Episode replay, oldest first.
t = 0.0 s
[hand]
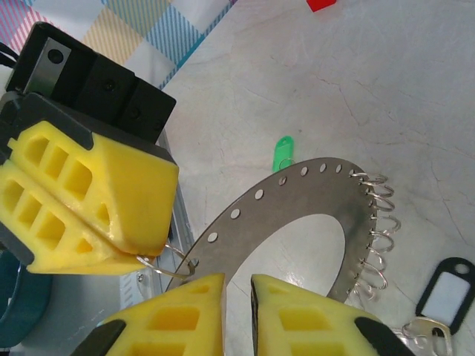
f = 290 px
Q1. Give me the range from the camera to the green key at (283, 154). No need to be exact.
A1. 0.30 m.

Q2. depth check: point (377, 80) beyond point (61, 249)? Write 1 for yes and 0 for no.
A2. 1

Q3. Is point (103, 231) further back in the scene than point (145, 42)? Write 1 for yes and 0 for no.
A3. 0

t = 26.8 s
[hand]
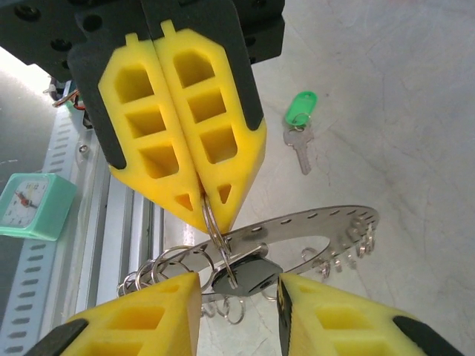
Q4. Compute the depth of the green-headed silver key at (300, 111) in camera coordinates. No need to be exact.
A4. 0.29 m.

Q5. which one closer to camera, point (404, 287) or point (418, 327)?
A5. Point (418, 327).

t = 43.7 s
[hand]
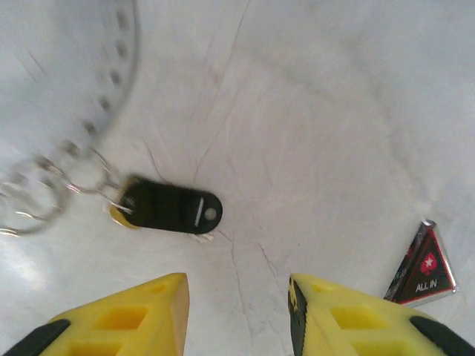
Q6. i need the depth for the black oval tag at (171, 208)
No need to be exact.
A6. 0.14 m.

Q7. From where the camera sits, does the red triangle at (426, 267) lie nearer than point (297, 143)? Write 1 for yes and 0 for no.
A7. 0

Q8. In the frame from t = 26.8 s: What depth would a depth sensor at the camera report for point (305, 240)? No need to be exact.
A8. 0.24 m.

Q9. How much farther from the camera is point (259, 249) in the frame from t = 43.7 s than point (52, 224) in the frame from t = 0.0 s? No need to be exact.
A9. 0.07 m.

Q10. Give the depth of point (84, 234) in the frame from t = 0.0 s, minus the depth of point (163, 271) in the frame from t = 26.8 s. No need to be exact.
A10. -0.03 m.

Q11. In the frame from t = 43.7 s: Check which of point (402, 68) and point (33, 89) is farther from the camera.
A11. Point (402, 68).

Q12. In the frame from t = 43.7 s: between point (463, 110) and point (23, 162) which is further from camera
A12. Point (463, 110).

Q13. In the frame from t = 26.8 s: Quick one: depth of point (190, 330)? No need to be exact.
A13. 0.08 m.

